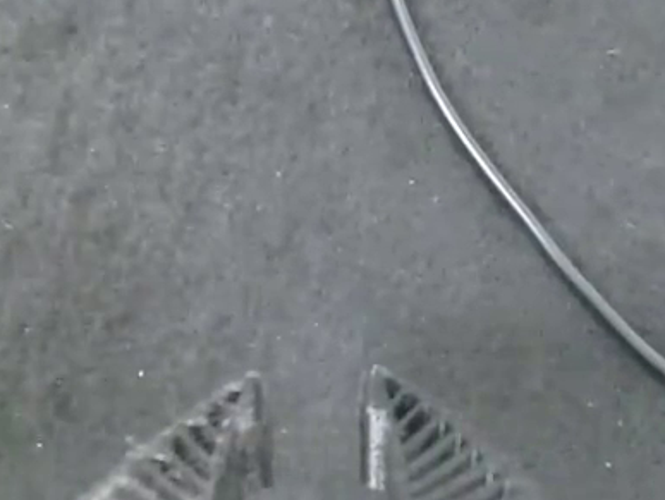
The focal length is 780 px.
**Question:** Does the point at [225, 203] fall at a range of less than 320 mm from the camera? Yes or no?
**Answer:** Yes

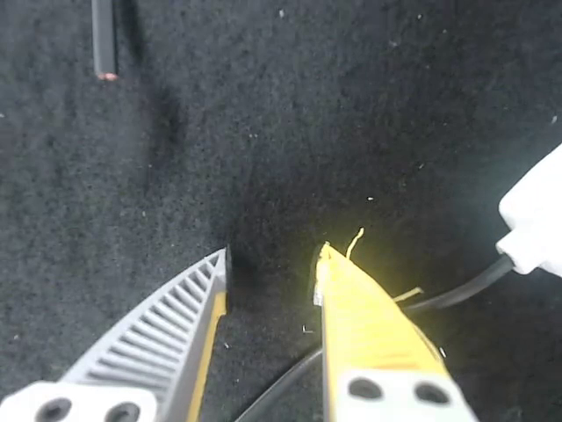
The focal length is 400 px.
**Question:** Does the point at [306, 153] fall at a range of less than 300 mm from the camera? Yes or no?
**Answer:** Yes

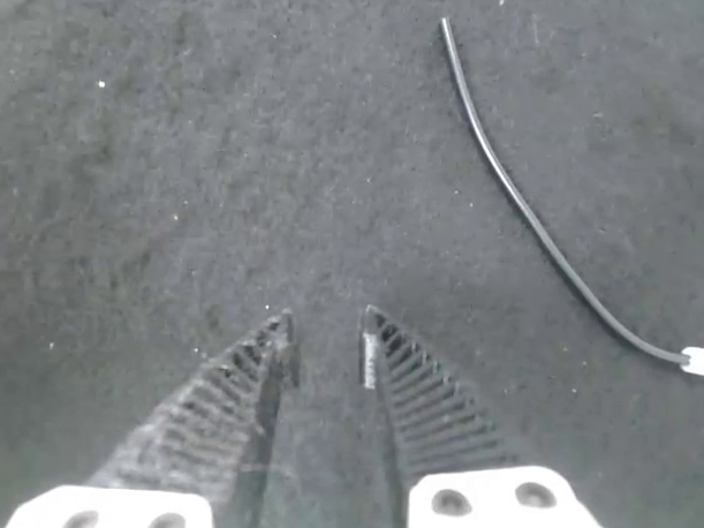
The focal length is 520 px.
**Question:** Does the point at [249, 29] fall at a range of less than 400 mm from the camera? Yes or no?
**Answer:** Yes

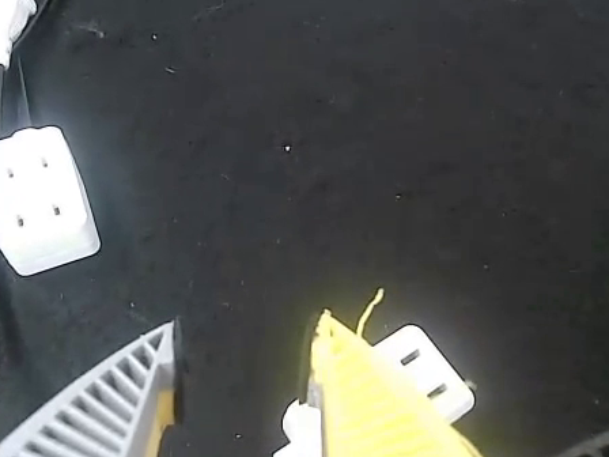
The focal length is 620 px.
**Question:** Does the point at [299, 240] fall at a range of less than 380 mm from the camera? Yes or no?
**Answer:** Yes

